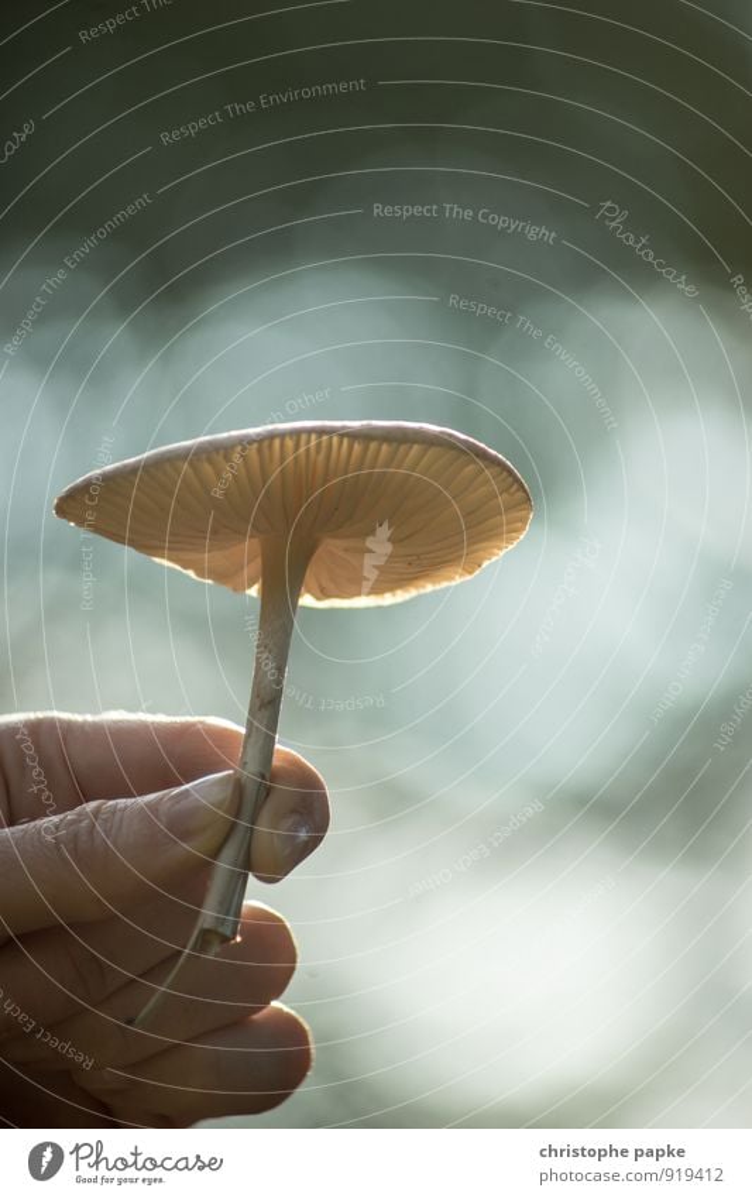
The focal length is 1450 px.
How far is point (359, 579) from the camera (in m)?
0.271
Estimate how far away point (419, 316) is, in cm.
31.0
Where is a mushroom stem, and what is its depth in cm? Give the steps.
Pixel: (251, 754)
Edge pixels: (141, 1025), (294, 542)
Size in pixels = sqrt((294 - 141)^2 + (1025 - 542)^2) = 507 px
Physical size ≈ 8.2 cm
Distance from the camera = focal length * physical size / size in pixels = 1450 * 8.2 / 507 = 23.5 cm
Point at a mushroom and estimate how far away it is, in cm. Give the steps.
Pixel: (305, 552)
Edge pixels: (140, 1022), (398, 425)
Size in pixels = sqrt((398 - 140)^2 + (1022 - 425)^2) = 650 px
Physical size ≈ 10.5 cm
Distance from the camera = focal length * physical size / size in pixels = 1450 * 10.5 / 650 = 23.4 cm
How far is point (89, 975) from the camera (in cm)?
25.8
